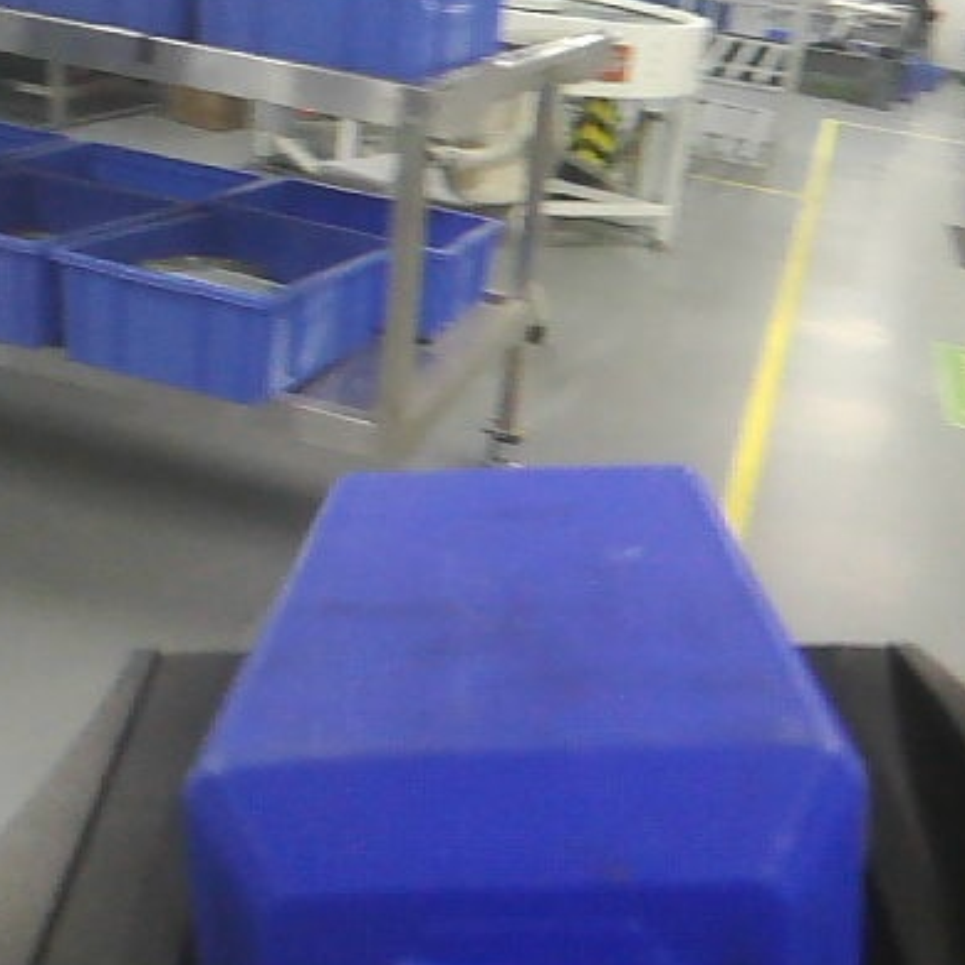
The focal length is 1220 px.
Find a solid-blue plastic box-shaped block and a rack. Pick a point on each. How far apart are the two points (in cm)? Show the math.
Solid-blue plastic box-shaped block: pixel (528, 773), depth ~ 7.4 cm
Rack: pixel (372, 407), depth ~ 180.9 cm
Difference across the image ~ 21.8 cm
Depth difference = 180.9 - 7.4 = 173.5 cm
Straight-line distance = sqrt(difference across the image**2 + depth difference**2) = sqrt(21.8**2 + 173.5**2) = 174.9 cm
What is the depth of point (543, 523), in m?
0.107
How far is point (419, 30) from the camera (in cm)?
160.1
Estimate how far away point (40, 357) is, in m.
1.752
